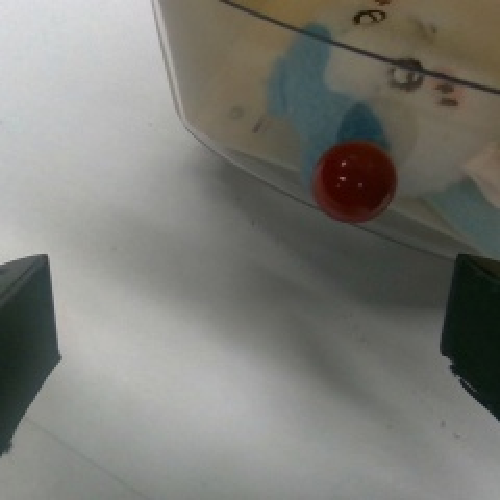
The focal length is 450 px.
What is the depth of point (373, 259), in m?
0.147
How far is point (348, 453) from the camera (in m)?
0.125
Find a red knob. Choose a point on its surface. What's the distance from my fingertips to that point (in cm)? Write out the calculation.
Where the fingertips would meet: pixel (243, 276), depth ≈ 11.2 cm
Red knob: pixel (353, 178), depth ≈ 9.2 cm
Ahead = object depth - fingertip depth = 9.2 - 11.2 = -2.0 cm
Right of the fingertips ≈ 2.1 cm
Down from the fingertips ≈ -2.1 cm
Total distance = √(ahead² + right² + down²) = √((-2.0)² + 2.1² + (-2.1)²) = 3.6 cm
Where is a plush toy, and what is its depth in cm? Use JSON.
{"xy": [401, 130], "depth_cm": 11.1}
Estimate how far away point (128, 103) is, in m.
0.185
